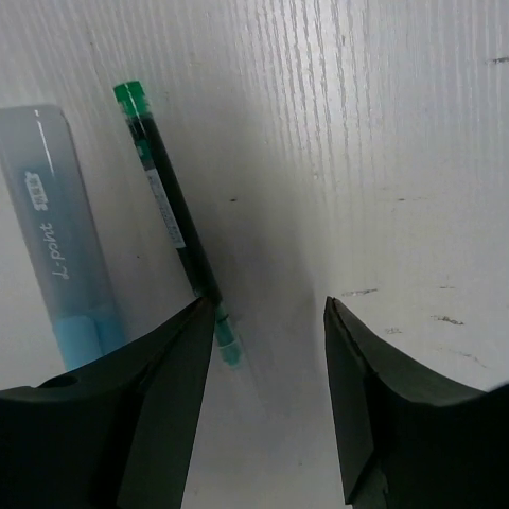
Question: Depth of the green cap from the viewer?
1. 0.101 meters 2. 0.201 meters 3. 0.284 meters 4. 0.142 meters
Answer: 4.

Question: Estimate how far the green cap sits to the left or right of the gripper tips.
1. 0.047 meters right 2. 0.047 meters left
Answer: 2.

